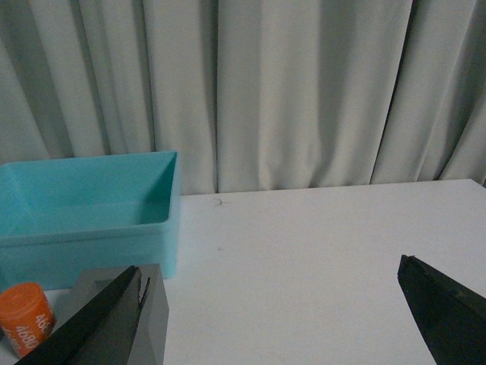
How much up or down, in tool terms, separates the jaws' aim from the orange cylinder at (21, 309)? 186 mm down
The orange cylinder at (21, 309) right of the gripper? No
What advance is still needed to bring the fingertips level with the orange cylinder at (21, 309)? 141 mm
